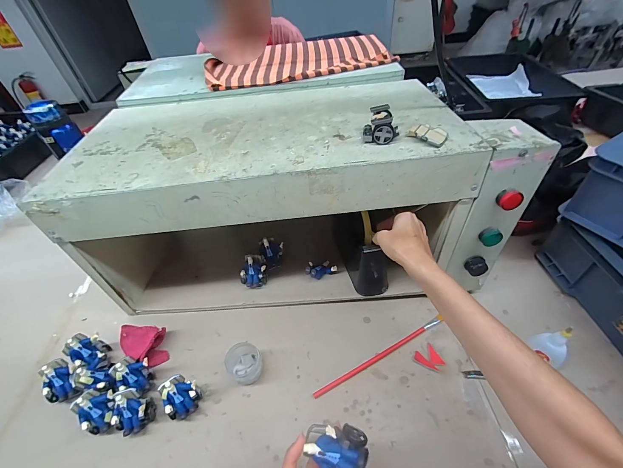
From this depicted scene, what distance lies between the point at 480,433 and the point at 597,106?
41.31 inches

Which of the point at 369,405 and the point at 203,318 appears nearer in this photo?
the point at 369,405

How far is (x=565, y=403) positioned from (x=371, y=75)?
59.8cm

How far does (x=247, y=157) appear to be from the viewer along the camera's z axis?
1.268 feet

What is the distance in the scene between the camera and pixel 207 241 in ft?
1.92

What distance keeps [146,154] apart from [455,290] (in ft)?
1.48

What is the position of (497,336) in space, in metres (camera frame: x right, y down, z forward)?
(0.186, 0.102, 0.290)

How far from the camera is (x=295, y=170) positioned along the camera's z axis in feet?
1.15

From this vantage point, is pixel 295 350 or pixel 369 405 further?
pixel 295 350

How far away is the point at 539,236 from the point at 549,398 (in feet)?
1.46

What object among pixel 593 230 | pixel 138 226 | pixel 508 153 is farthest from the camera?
pixel 593 230

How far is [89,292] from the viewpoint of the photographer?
632 mm

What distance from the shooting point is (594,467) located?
234mm

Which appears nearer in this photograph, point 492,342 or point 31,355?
point 492,342

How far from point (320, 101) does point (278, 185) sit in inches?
9.20

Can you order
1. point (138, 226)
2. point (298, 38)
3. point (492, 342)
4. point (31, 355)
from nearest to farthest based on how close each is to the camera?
point (492, 342)
point (138, 226)
point (31, 355)
point (298, 38)

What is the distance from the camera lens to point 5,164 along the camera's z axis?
3.168ft

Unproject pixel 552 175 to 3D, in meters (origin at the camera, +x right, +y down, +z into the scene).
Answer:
(0.473, -0.115, 0.569)

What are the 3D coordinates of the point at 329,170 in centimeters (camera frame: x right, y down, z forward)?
(2.2, -7.6, 34.9)

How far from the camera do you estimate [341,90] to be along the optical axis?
0.54m

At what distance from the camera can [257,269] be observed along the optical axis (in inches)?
21.84

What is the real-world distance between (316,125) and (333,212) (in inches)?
5.46

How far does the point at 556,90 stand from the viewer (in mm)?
1047
